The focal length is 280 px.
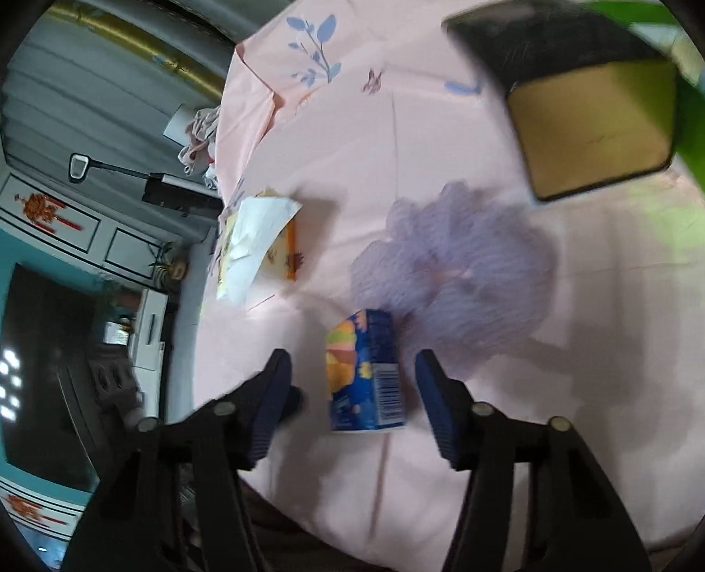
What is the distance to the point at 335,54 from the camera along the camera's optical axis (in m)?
0.396

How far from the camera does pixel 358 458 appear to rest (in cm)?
16.7

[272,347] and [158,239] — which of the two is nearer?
[272,347]

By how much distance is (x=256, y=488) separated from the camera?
215 mm

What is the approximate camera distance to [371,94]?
31.4 centimetres

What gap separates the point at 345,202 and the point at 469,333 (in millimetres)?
183

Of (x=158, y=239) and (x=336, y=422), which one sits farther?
(x=158, y=239)

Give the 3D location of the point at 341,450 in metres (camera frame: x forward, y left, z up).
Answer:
(0.178, 0.008, -0.120)

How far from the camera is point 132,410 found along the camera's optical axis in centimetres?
13.1

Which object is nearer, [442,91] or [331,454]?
[331,454]

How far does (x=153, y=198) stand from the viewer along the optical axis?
3.295 feet

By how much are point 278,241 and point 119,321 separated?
7.090 ft

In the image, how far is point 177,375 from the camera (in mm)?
1615

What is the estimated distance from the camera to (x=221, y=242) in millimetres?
458

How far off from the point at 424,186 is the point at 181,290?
7.556 feet

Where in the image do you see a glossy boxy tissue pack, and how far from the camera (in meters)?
[366,374], 0.149 meters

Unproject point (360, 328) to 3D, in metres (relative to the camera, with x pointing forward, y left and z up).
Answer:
(0.160, -0.005, -0.025)

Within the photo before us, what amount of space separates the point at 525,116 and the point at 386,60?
0.364m
